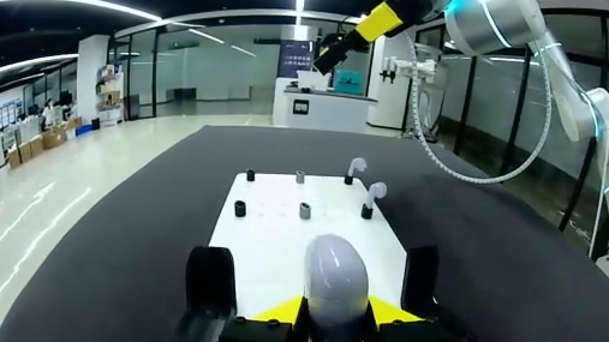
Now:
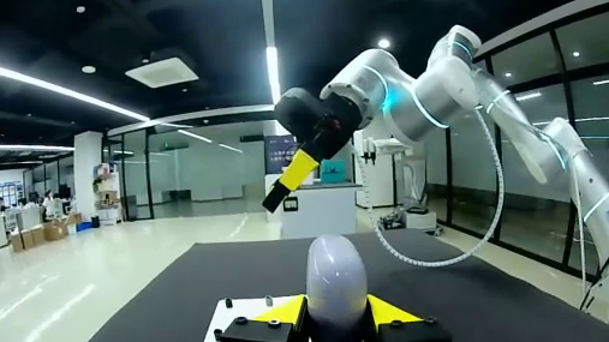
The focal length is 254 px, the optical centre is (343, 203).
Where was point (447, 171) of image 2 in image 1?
[463, 109]
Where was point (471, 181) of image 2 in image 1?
[486, 126]
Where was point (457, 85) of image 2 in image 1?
[531, 10]
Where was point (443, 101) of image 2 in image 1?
[515, 20]
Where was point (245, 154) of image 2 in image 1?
[258, 57]
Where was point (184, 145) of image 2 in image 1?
[194, 44]
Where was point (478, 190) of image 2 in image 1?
[492, 136]
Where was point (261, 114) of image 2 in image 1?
[281, 18]
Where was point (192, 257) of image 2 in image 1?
[199, 139]
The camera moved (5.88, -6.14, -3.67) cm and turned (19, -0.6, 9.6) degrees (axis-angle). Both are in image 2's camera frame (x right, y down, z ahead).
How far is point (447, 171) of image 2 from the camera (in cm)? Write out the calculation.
In image 1: (463, 109)
Lens distortion: too large to triangulate
Depth by eye ≈ 329.6 cm
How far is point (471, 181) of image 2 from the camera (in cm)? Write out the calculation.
In image 1: (486, 126)
Lens distortion: too large to triangulate
Depth by eye ≈ 289.2 cm
